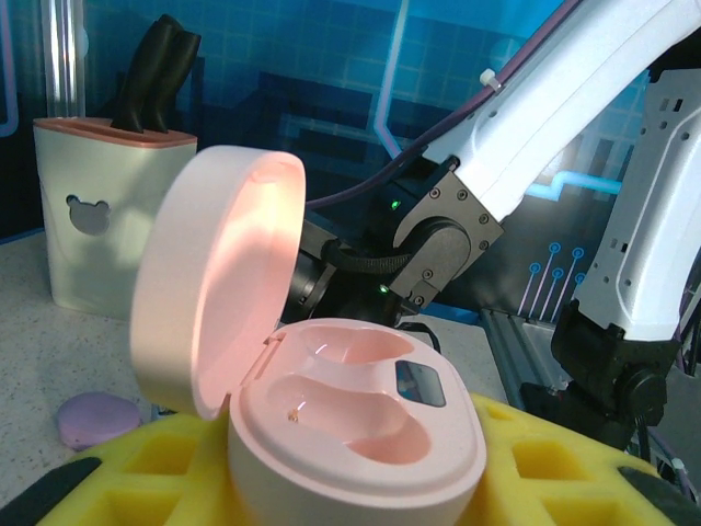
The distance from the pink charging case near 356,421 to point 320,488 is 0.6 inches.
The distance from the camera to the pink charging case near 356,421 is 2.8 inches.
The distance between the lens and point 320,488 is 2.2 inches.
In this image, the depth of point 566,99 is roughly 9.9 inches.
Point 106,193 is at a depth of 16.8 inches.
